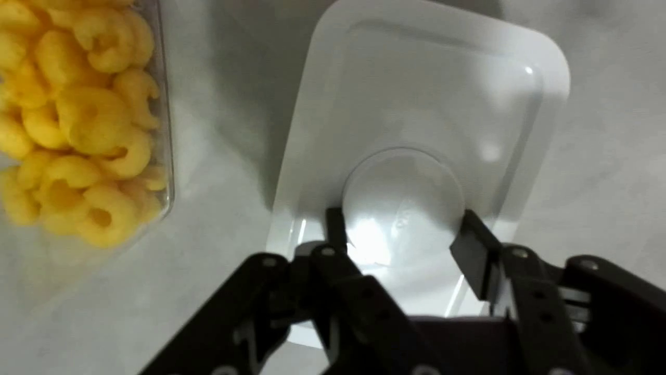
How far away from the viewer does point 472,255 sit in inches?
5.79

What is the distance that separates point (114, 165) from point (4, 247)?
5.80 inches

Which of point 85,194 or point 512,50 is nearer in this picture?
point 512,50

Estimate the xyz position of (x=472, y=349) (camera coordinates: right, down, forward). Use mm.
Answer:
(31, 36, 86)

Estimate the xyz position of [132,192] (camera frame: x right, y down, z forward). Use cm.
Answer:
(-11.4, 0.2, 21.5)

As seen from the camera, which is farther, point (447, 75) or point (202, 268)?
point (202, 268)

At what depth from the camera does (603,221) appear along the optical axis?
9.62 inches

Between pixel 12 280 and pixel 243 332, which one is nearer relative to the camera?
pixel 243 332

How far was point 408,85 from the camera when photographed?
0.494ft

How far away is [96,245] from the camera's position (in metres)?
0.21

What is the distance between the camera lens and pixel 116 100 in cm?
19.1

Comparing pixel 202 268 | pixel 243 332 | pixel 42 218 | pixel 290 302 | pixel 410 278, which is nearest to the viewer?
pixel 243 332

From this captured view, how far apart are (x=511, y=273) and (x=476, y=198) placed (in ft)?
0.20

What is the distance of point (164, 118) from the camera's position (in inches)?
9.11

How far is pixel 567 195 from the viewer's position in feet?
0.79

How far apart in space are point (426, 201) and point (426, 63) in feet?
0.18

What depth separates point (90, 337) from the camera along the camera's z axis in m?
0.30

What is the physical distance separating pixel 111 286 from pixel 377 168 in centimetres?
23.5

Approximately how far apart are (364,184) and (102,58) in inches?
5.60

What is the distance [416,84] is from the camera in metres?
0.15

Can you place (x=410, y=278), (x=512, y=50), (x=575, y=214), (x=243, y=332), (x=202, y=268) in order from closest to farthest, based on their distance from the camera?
(x=243, y=332), (x=512, y=50), (x=410, y=278), (x=575, y=214), (x=202, y=268)

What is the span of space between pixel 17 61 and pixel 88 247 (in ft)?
0.44

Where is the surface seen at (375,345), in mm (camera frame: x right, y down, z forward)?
(8, 31, 77)
